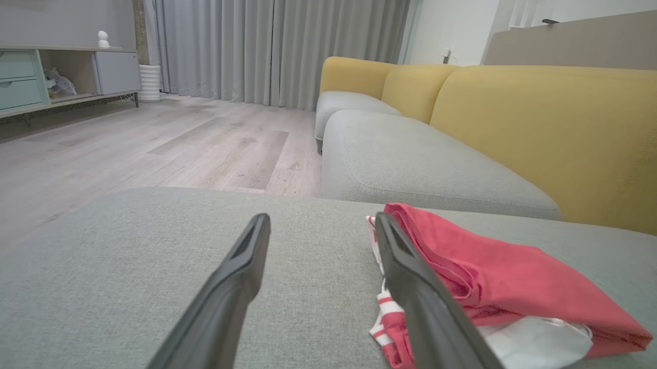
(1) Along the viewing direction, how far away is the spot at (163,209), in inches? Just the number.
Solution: 13.2
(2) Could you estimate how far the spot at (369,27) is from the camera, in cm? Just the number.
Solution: 328.1
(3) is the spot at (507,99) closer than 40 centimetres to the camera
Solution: Nope
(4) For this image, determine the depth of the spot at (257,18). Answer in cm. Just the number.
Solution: 315.9
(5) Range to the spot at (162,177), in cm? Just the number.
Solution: 121.4
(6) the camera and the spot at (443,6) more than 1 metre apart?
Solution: Yep
